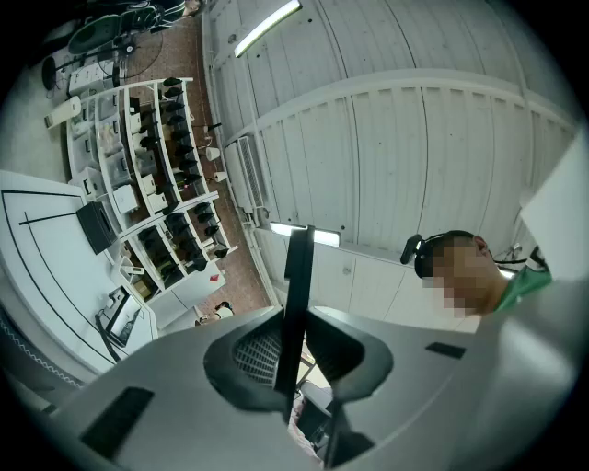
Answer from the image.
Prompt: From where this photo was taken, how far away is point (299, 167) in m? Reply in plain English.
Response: 1.99 metres from the camera.

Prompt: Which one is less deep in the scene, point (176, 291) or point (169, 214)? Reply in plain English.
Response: Point (169, 214) is in front.

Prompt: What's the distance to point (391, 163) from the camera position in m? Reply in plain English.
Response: Close to 1.22 metres.

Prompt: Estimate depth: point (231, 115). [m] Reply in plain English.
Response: The depth is 2.23 metres.

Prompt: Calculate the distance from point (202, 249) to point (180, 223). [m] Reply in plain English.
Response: Estimated: 0.56 metres.

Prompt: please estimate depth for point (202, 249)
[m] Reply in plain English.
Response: Roughly 2.06 metres from the viewpoint.

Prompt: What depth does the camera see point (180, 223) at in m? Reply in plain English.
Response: About 1.72 metres from the camera.

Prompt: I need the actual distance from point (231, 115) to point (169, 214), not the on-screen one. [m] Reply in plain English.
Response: About 2.40 metres apart.

